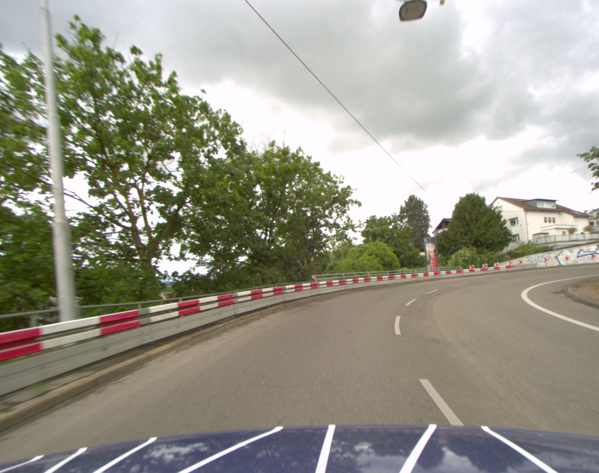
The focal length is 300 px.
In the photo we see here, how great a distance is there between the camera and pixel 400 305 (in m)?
13.3

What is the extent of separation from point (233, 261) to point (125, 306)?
19.7ft

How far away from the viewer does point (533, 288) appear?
18728mm

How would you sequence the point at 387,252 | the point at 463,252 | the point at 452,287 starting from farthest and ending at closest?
the point at 463,252
the point at 387,252
the point at 452,287

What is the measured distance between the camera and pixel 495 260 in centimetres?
3906

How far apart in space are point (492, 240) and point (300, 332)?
42800 millimetres

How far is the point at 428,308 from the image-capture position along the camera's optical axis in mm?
12130

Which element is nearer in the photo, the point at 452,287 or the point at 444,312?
the point at 444,312

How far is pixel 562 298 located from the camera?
13694 mm

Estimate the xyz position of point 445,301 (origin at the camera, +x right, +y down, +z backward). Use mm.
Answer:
(7637, 3354, -14498)

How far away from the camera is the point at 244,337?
7.62m

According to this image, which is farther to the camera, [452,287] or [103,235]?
[452,287]

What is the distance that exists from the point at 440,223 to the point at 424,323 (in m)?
73.8

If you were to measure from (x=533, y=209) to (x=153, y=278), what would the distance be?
179 feet

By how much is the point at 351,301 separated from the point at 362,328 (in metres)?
7.06

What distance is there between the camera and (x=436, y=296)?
1685 centimetres

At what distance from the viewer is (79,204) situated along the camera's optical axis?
9.08m

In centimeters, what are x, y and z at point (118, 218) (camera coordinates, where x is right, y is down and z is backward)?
(-694, -58, -1272)

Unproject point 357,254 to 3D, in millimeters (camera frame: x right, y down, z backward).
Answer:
(7742, 2358, -38239)

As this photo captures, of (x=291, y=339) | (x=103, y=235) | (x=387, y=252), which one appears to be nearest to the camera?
(x=291, y=339)

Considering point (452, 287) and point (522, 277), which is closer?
point (452, 287)

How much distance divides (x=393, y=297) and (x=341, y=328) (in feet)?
31.8

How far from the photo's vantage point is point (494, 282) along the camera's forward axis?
24.1 m
